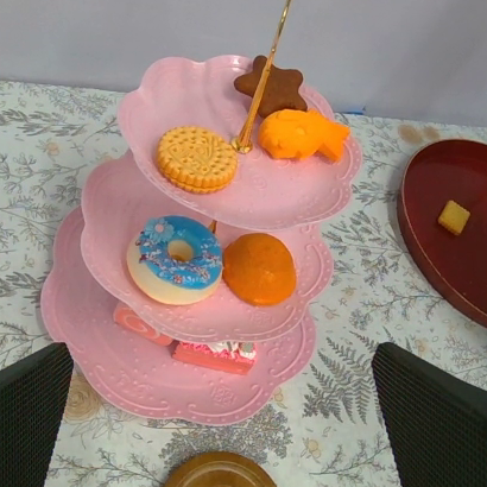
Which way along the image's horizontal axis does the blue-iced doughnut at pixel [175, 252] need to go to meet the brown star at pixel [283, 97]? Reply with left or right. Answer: right
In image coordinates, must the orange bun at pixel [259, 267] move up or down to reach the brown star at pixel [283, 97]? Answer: up
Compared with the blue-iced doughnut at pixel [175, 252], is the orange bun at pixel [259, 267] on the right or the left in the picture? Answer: right
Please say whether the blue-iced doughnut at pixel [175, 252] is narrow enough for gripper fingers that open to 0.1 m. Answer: yes
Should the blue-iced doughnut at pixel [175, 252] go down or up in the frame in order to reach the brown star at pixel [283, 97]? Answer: up
